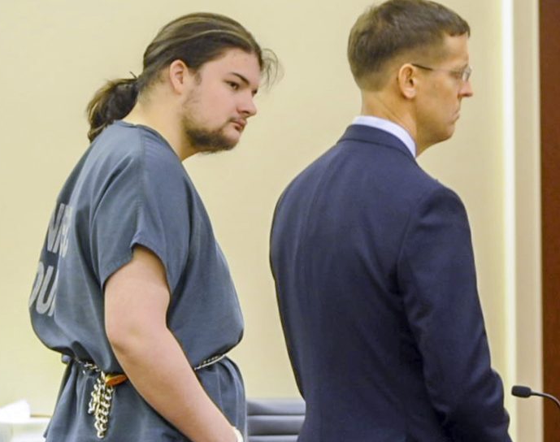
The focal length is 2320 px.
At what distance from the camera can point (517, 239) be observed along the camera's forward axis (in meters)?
8.78

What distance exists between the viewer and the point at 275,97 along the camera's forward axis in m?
8.45

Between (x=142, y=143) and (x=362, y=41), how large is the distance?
45 centimetres

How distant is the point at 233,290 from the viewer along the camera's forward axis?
3767 millimetres

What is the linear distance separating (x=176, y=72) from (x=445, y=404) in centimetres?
81

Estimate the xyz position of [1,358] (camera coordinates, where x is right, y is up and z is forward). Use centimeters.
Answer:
(-94, -46, 781)

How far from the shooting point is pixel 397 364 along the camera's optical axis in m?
3.42

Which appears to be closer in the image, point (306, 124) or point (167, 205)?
point (167, 205)

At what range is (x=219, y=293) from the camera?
3648 millimetres

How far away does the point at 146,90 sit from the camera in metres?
3.87

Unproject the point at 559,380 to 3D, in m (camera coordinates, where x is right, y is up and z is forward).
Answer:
(1.07, -0.61, 8.87)

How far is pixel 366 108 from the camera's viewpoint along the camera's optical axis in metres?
3.76

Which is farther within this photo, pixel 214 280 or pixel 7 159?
pixel 7 159

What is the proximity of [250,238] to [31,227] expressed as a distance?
89 cm

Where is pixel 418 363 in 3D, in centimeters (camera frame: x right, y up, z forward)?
(20, -21, 343)

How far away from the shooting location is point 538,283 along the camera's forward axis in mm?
8822

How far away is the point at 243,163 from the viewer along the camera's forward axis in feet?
27.5

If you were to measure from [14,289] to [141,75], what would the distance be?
399 cm

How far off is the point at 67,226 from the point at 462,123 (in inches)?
203

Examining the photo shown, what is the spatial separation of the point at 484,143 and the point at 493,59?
0.32 meters

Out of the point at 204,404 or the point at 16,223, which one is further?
the point at 16,223
